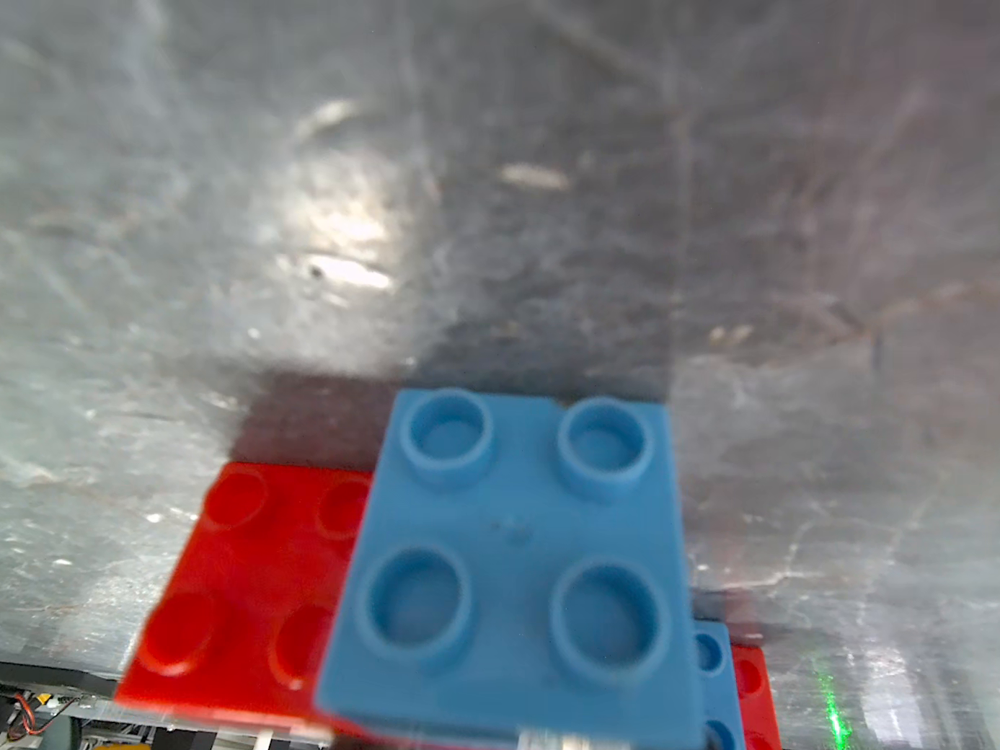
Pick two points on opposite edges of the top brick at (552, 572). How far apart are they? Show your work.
Actual size ~ 3.2 cm
Opposite edges: (353, 558), (686, 583)
Apparent size = sqrt((686 - 353)**2 + (583 - 558)**2) = 334 px
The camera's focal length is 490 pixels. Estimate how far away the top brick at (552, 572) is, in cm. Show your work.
Distance from the camera = focal length * actual size / apparent size = 490 * 3.2 / 334 = 4.7 cm
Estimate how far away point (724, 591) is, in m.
0.105
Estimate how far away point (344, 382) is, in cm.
6.1
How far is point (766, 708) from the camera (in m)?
0.121
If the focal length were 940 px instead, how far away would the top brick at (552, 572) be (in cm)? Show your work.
Distance from the camera = focal length * actual size / apparent size = 940 * 3.2 / 334 = 9.0 cm
